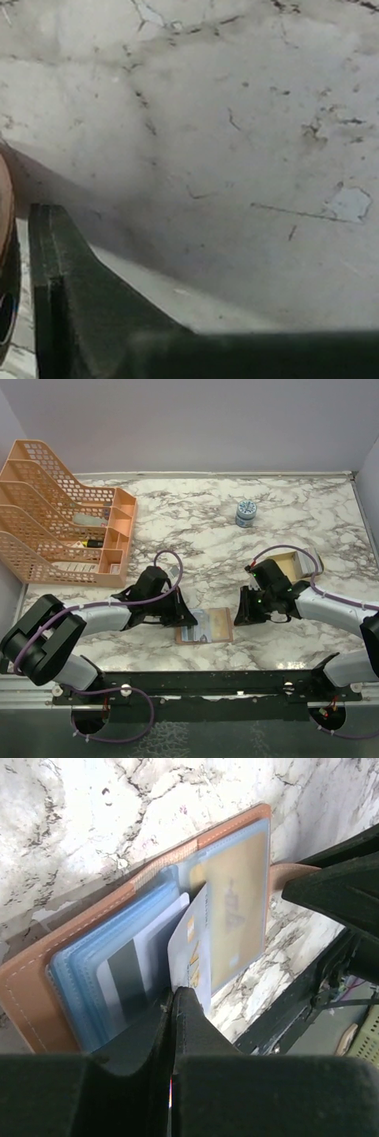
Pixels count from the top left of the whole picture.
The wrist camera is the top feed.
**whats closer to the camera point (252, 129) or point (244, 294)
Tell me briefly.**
Measured from the camera, the closer of point (252, 129) and point (244, 294) is point (252, 129).

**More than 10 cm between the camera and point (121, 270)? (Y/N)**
Y

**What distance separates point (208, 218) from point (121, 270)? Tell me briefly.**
The distance of point (208, 218) from point (121, 270) is about 2.7 cm.

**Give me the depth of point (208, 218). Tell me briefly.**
Measured from the camera, point (208, 218) is 13.9 cm away.

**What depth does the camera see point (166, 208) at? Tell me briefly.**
The range from the camera to point (166, 208) is 14.1 cm.

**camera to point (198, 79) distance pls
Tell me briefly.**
The camera sees point (198, 79) at a depth of 12.3 cm.

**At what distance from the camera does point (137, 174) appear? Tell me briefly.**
Measured from the camera, point (137, 174) is 13.8 cm away.

